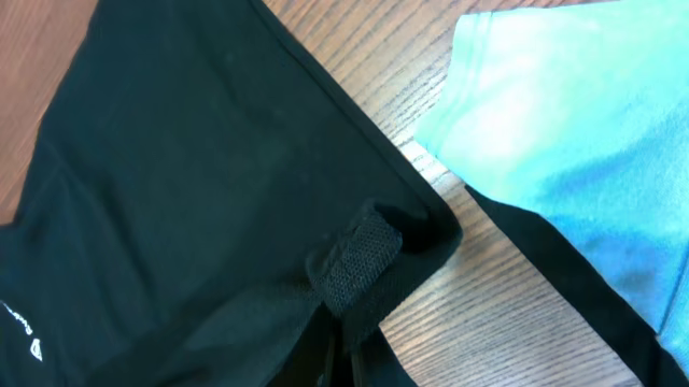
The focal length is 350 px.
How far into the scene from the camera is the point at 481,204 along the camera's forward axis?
189mm

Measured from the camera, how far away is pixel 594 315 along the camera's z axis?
0.17m

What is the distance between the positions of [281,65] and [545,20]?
154mm

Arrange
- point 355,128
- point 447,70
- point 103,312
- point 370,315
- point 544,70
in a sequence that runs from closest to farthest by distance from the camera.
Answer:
1. point 370,315
2. point 544,70
3. point 447,70
4. point 355,128
5. point 103,312

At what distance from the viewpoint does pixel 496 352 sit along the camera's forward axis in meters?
0.19

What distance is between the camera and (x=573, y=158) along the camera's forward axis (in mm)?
162

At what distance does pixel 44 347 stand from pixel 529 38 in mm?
525

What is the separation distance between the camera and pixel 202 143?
0.27m

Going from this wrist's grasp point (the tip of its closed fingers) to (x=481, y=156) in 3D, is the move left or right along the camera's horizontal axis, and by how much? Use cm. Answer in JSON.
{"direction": "right", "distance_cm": 7.2}

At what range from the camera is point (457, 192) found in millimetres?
195

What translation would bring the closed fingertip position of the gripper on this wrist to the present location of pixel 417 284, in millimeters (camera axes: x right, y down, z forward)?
(45, 20, 113)

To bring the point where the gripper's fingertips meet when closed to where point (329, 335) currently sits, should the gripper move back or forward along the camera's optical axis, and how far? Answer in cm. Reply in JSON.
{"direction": "back", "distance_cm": 2.3}

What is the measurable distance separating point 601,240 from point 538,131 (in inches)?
2.28

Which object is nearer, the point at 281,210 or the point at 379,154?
the point at 379,154

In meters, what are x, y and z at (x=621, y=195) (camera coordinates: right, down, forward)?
(0.125, 0.001, 0.154)

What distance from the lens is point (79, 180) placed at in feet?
1.08

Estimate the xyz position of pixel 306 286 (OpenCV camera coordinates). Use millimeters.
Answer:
(-24, 64, 238)

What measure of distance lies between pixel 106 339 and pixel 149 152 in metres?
0.19

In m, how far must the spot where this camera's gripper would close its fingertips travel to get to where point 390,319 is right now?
0.13

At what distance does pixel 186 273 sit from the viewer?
283mm

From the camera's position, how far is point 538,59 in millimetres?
167

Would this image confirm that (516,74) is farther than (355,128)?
No

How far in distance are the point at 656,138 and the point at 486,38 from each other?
87 millimetres

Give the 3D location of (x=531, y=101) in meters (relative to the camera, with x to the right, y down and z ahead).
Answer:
(0.093, -0.044, 0.170)

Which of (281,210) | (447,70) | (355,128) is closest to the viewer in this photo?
(447,70)

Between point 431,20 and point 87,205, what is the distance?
1.107 ft

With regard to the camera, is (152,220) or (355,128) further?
(152,220)
